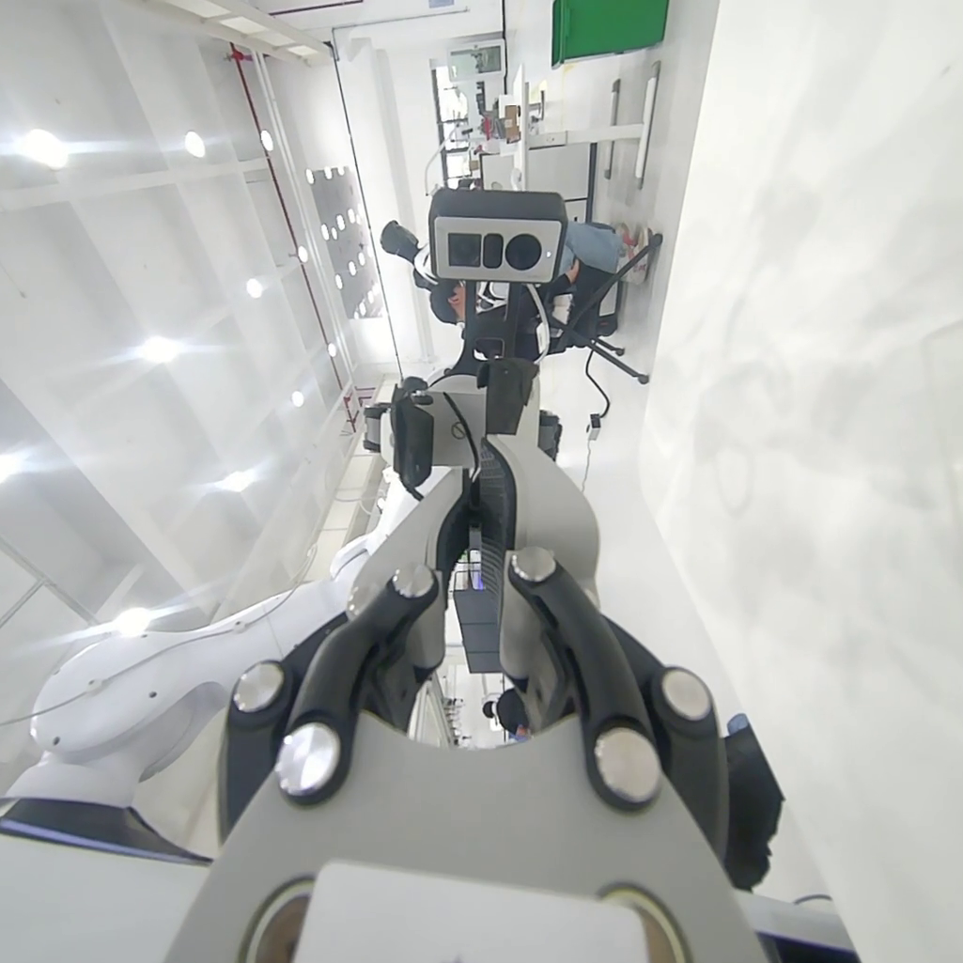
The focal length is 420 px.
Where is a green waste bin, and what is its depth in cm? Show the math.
Position in the image: (583, 25)
Edges: (552, 33), (663, 33)
Apparent size = 663 - 552 = 111 px
True size ≈ 47.5 cm
Depth = focal length * true size / apparent size = 420 * 47.5 / 111 = 179.7 cm
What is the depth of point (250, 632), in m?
0.479
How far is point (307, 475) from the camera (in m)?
5.966
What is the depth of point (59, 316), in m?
3.330
